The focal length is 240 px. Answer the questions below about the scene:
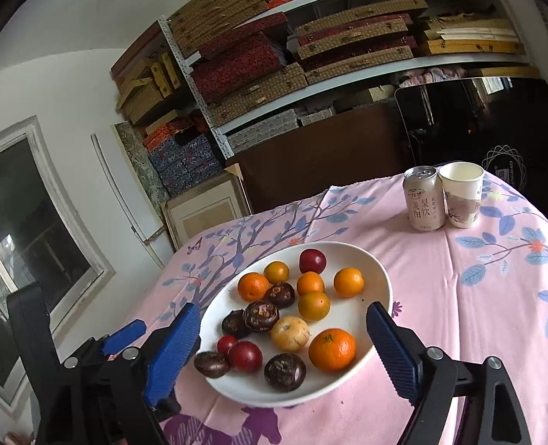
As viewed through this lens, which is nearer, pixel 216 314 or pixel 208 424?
pixel 208 424

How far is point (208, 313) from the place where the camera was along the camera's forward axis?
0.324 meters

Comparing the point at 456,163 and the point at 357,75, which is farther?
the point at 357,75

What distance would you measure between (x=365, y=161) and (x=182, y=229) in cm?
116.0

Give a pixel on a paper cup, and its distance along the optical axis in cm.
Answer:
(463,197), 24.8 cm

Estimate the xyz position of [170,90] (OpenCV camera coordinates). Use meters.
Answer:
(-0.651, -0.843, 1.215)

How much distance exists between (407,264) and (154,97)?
63.31 inches

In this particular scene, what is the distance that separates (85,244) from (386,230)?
150.5 centimetres

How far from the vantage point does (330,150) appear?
1.069 meters

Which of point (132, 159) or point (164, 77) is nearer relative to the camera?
point (164, 77)

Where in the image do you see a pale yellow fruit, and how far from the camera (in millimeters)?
(291,334), 227 millimeters

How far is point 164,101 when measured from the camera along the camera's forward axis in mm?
1280

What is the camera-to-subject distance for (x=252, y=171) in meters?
1.247

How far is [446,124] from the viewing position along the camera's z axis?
743 millimetres

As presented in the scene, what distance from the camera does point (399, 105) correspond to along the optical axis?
0.798 m

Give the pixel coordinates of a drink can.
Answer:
[424,201]

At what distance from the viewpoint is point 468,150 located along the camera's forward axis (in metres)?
0.749

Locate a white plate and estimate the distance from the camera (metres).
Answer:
(371, 287), 0.260 metres

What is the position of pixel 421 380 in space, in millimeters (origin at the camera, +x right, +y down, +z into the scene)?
(49, 52, 54)

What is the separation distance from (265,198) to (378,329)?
1201 mm

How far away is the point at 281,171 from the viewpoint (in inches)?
46.96
